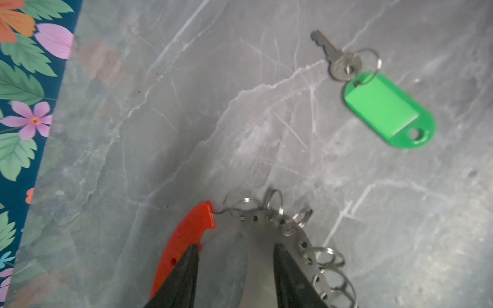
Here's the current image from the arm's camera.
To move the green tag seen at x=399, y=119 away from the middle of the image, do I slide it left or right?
Right
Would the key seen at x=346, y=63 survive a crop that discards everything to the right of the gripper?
No
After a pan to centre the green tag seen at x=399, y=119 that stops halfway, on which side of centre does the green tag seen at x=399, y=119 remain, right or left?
Right
